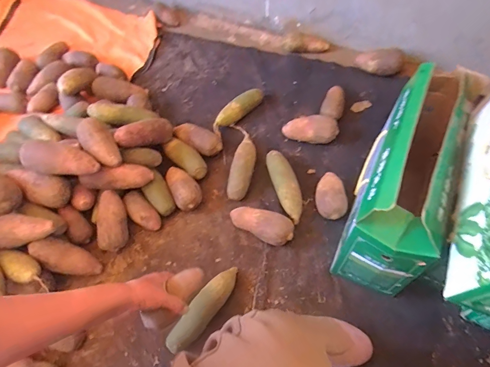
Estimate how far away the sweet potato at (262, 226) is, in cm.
82.6
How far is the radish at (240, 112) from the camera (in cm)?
102.2
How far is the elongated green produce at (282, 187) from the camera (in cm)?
88.1
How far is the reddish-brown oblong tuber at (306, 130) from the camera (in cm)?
96.0
